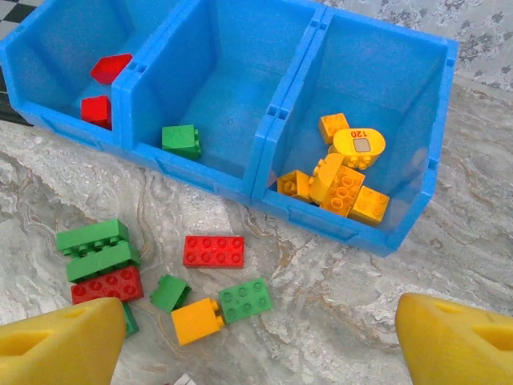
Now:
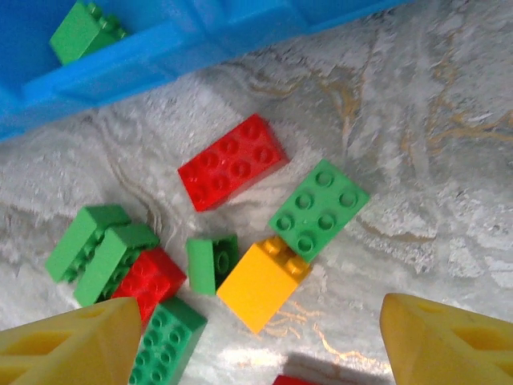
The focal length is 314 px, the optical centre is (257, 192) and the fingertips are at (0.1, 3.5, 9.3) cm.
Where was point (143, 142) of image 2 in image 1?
[169, 206]
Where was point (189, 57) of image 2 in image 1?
[232, 195]
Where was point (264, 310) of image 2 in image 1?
[194, 333]
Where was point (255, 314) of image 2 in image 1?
[188, 333]
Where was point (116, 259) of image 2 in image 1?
[116, 261]
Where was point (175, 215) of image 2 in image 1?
[161, 257]
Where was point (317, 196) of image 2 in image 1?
[249, 293]
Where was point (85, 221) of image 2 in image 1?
[111, 227]
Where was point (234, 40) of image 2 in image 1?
[256, 203]
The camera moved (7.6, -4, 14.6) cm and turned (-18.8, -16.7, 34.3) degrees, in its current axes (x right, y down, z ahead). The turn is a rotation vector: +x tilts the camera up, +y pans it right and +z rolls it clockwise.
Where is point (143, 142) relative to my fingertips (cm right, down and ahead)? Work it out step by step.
In image 1: (169, 206)
Lens distortion: small
Corrected for the turn = (169, 206) rotated by (18.8, 16.7, -34.3) degrees = (250, 128)
Parallax in x = 250 - 143 = 107 px
Pixels from centre = 250 - 257 = -7 px
Depth = (focal length × move right - pixels from centre × move ahead) / parallax = (314 × 7.6 - (-7) × 14.6) / 107 = (2386.4 - (-102.2)) / 107 = 2488.6 / 107 = 23.3 cm
Right of the camera = (x - centre x) × depth / focal length = (143 - 257) × 23.3 / 314 = -8.5 cm
Down from the camera = (y - centre y) × depth / focal length = (142 - 192) × 23.3 / 314 = -3.7 cm
Offset = (right, down, depth) - fingertips = (-8.5, -3.7, 23.3) - (0.1, 3.5, 9.3) = (-8.6, -7.2, 14.0) cm
If I closed now, would that point be between the fingertips? no
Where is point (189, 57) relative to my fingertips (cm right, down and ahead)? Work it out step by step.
In image 1: (232, 195)
Lens distortion: small
Corrected for the turn = (232, 195) rotated by (18.8, 16.7, -34.3) degrees = (295, 80)
Parallax in x = 295 - 189 = 106 px
Pixels from centre = 295 - 257 = 38 px
Depth = (focal length × move right - pixels from centre × move ahead) / parallax = (314 × 7.6 - 38 × 14.6) / 106 = (2386.4 - 554.8) / 106 = 1831.6 / 106 = 17.3 cm
Right of the camera = (x - centre x) × depth / focal length = (189 - 257) × 17.3 / 314 = -3.7 cm
Down from the camera = (y - centre y) × depth / focal length = (57 - 192) × 17.3 / 314 = -7.4 cm
Offset = (right, down, depth) - fingertips = (-3.7, -7.4, 17.3) - (0.1, 3.5, 9.3) = (-3.8, -10.9, 8.0) cm
If I closed now, would that point be between the fingertips? no
